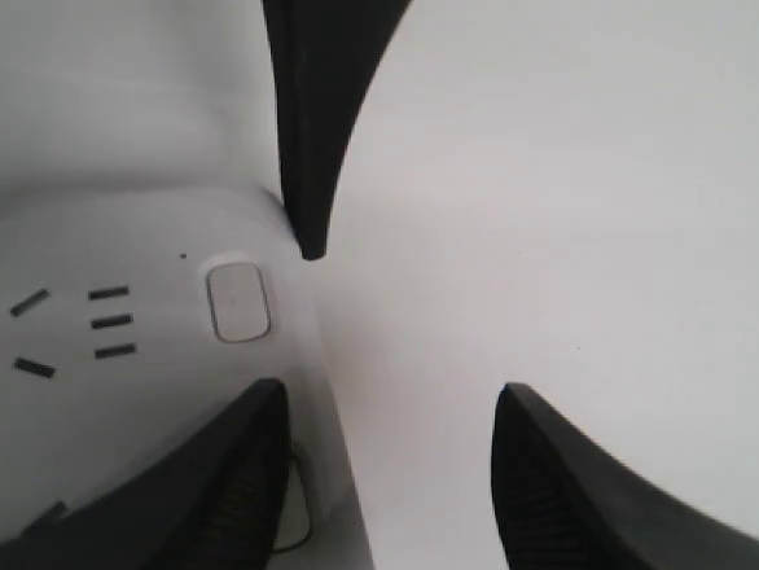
Assuming camera axes x right, y forward, z up, what's the position vector of the end switch with respect to the gripper fingertips, in metres?
Answer: [-0.031, 0.009, 0.030]
Tell me the x, y, z offset in metres from the gripper's fingertips to the power strip, along camera axes x right, y forward, z up.
Answer: [-0.052, 0.007, 0.041]
